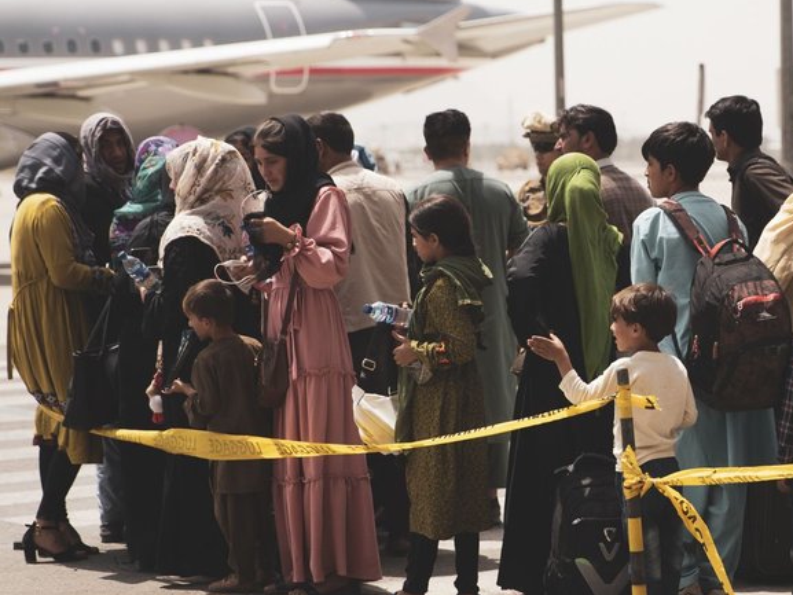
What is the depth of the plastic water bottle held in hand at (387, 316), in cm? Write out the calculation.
Edges: (363, 311), (410, 316)
True span ≈ 18.7 cm
Span in the image = sqrt((410 - 363)^2 + (316 - 311)^2) = 47 px
Focal length ≈ 3570 px
Distance from the camera = focal length * true span / span in the image = 3570 * 18.7 / 47 = 1420.4 cm
